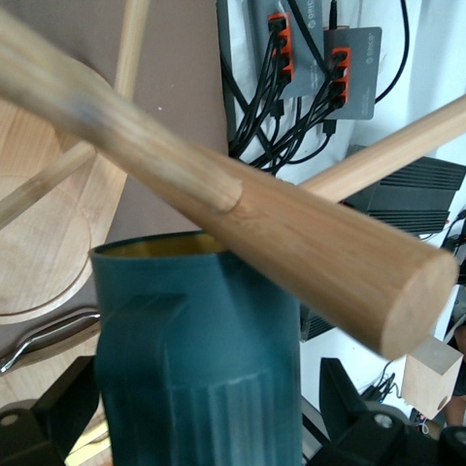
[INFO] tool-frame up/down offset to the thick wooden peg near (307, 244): 6.8 cm up
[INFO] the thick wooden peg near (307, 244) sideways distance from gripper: 2.6 cm right
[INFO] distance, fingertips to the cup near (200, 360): 6.9 cm
